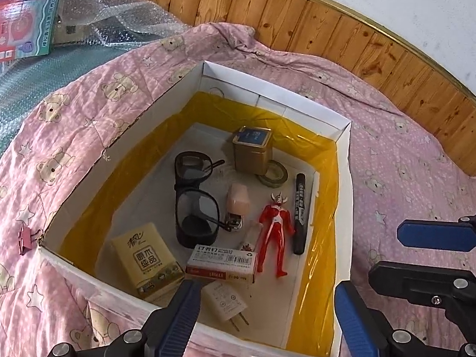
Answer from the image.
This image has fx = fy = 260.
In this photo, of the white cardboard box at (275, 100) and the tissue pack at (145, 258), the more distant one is the white cardboard box.
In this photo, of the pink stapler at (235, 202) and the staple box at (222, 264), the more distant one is the pink stapler.
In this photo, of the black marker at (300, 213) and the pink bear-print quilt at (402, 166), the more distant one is the pink bear-print quilt.
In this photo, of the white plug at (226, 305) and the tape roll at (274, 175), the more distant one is the tape roll.
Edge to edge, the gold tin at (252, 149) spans 5.3 centimeters.
